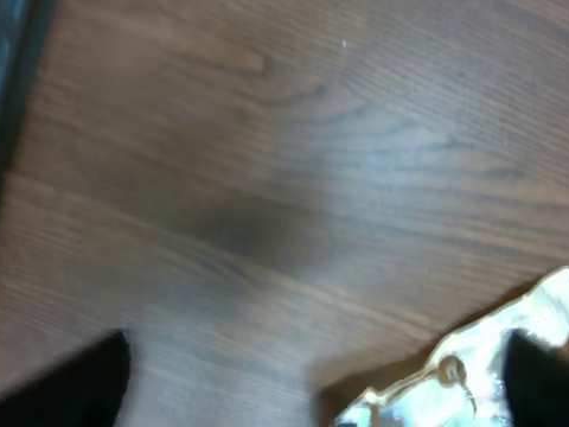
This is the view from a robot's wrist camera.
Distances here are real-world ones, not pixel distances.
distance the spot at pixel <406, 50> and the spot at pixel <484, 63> 5.1cm
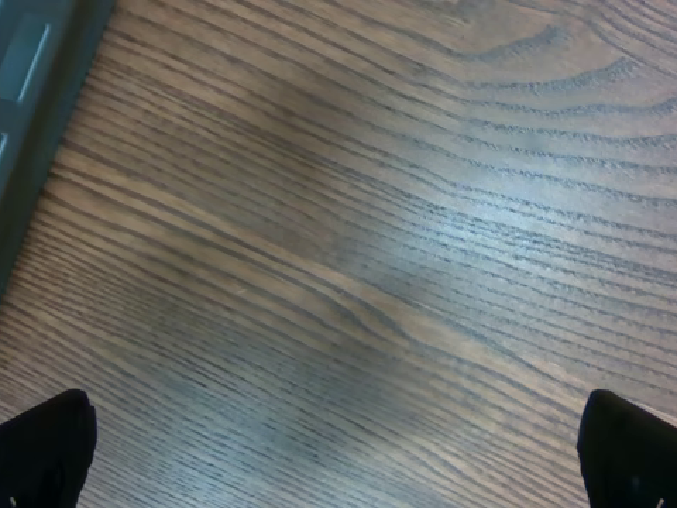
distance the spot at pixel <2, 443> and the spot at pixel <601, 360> 19.8cm
